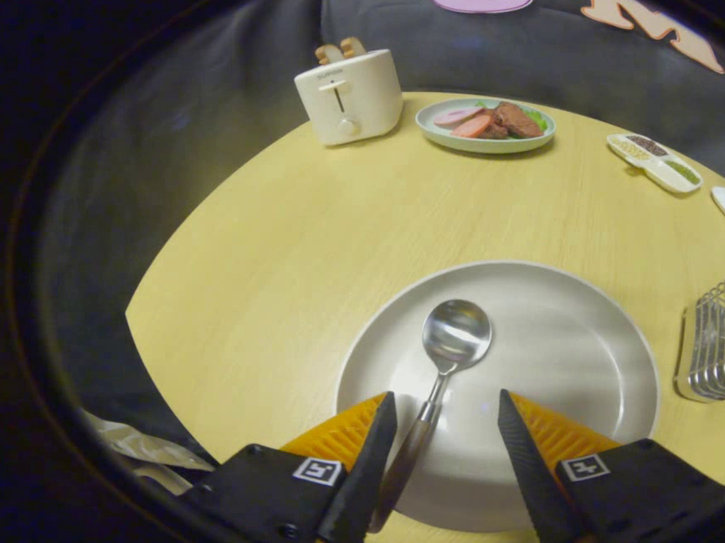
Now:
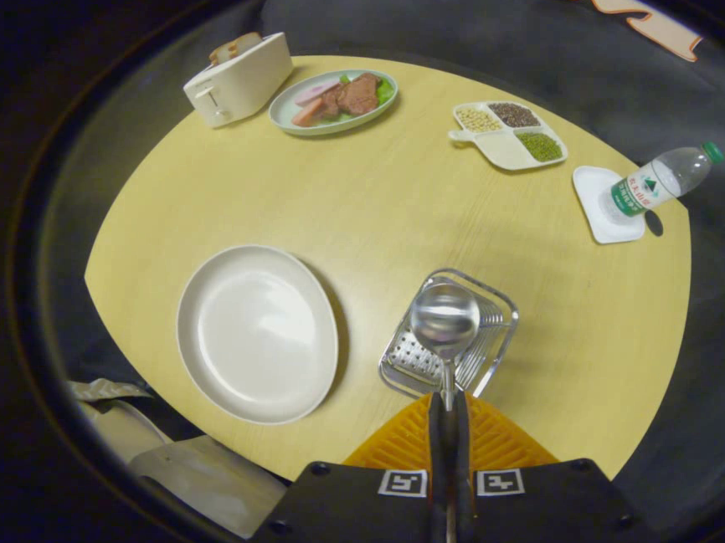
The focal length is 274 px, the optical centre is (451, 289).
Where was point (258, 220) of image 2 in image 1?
[456, 236]
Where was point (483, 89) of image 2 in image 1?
[605, 125]
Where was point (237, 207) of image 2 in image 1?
[411, 221]
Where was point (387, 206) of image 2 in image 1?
[614, 223]
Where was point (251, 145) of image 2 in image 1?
[399, 161]
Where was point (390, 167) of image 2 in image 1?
[593, 188]
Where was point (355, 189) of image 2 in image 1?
[573, 206]
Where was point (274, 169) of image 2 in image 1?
[453, 183]
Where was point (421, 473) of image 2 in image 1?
on the gripper
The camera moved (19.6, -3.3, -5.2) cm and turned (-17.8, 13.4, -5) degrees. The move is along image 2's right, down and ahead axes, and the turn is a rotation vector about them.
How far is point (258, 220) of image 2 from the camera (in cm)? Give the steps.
Match in image 1: (456, 236)
Lens distortion: too large to triangulate
Estimated depth ≈ 26.8 cm
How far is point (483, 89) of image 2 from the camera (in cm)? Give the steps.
Match in image 1: (605, 125)
Lens distortion: too large to triangulate
Estimated depth ≈ 36.5 cm
